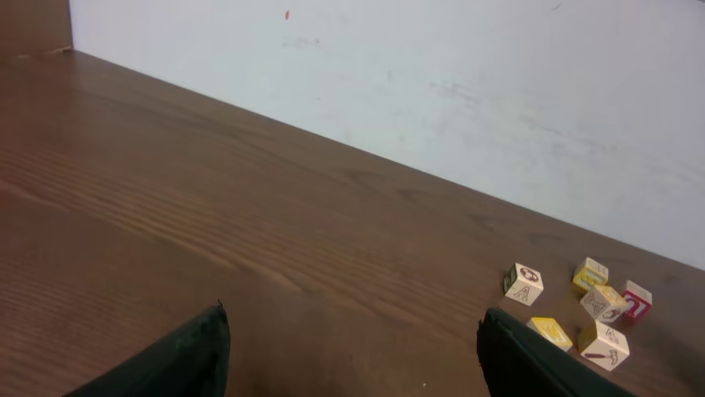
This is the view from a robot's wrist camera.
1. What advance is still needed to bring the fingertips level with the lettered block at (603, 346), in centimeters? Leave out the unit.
17.4
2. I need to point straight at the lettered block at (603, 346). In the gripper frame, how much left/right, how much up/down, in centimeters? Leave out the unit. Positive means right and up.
[24.0, -20.6]
